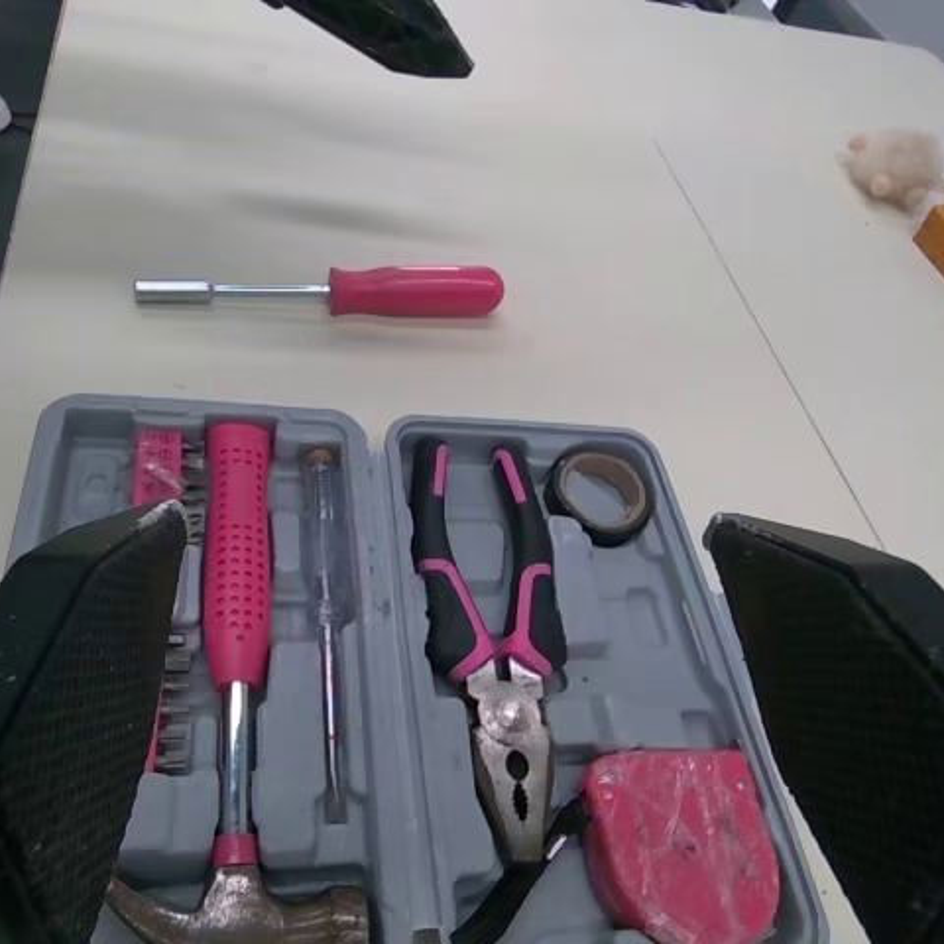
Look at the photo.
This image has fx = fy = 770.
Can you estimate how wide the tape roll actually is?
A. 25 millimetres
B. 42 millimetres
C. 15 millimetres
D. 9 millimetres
B. 42 millimetres
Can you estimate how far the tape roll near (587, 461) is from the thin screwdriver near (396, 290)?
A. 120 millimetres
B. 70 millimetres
A. 120 millimetres
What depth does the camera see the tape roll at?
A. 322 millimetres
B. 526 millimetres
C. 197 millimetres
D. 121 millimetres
A. 322 millimetres
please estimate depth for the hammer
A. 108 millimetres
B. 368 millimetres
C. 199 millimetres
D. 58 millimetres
C. 199 millimetres
